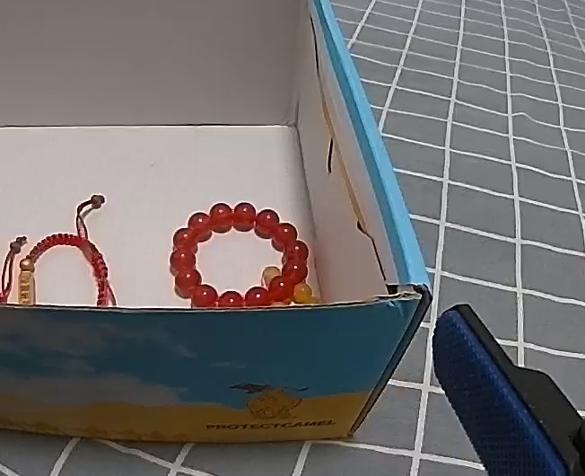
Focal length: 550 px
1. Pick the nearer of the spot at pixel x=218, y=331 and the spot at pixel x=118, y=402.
The spot at pixel x=218, y=331
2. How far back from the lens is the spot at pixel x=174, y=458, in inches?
Roughly 8.8 in
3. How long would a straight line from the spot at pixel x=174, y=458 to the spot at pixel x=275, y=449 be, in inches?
Roughly 1.7 in
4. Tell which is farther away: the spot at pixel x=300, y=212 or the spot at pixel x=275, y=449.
The spot at pixel x=300, y=212
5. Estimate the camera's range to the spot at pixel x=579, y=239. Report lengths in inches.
Roughly 12.7 in
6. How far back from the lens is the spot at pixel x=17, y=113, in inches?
Roughly 13.6 in
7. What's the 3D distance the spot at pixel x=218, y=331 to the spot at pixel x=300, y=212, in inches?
Roughly 7.0 in
